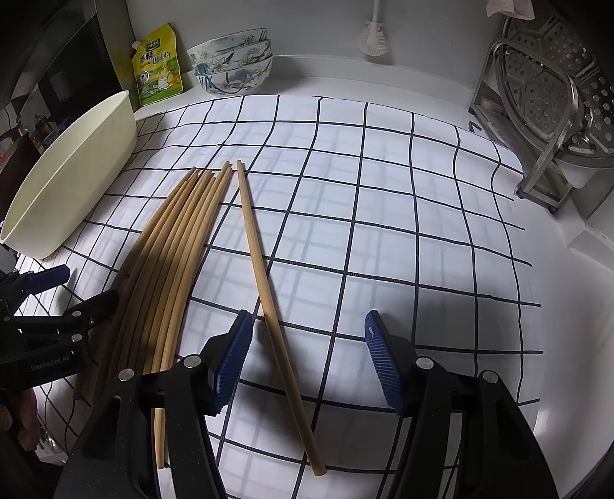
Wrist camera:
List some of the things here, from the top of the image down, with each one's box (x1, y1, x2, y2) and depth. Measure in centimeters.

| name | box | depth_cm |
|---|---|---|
| floral ceramic bowl | [195, 55, 273, 96] | 23.6 |
| wooden chopstick | [237, 161, 326, 476] | 11.2 |
| wooden chopstick | [154, 168, 233, 469] | 14.2 |

